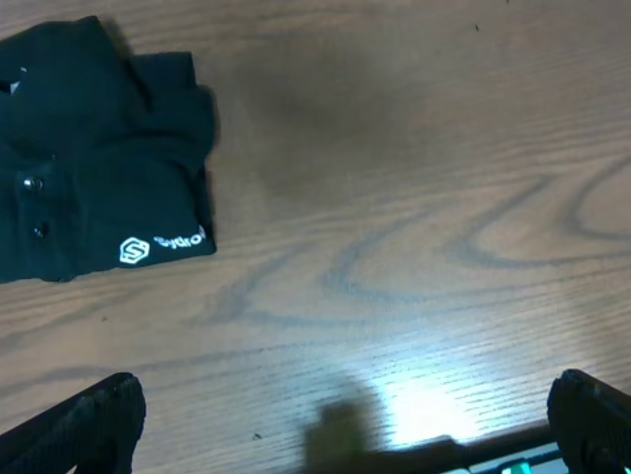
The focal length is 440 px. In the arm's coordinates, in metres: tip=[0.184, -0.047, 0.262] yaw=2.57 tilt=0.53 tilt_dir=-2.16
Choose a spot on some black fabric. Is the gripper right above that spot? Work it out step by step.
Black fabric: pixel (62, 155)
Where the gripper would land: (343, 305)
Gap right in the picture ~ -0.215 m
Gap up in the picture ~ 0.114 m
Picture right, in the arm's axes = (cos(yaw), sin(yaw)) = (cos(2.57), sin(2.57)) = (-0.841, 0.541)
Picture up, in the arm's axes = (-sin(yaw), cos(yaw)) = (-0.541, -0.841)
Move = gap right * picture right + gap up * picture up = -0.215 * (-0.841, 0.541) + 0.114 * (-0.541, -0.841) = (0.119, -0.212) m
Goal = tip + move = (0.184, -0.047) + (0.119, -0.212) = (0.303, -0.259) m
Length of the move = sqrt(0.119**2 + (-0.212)**2) = 0.243 m
Lined up (within 0.02 m)? 0.243 >= 0.02, so no
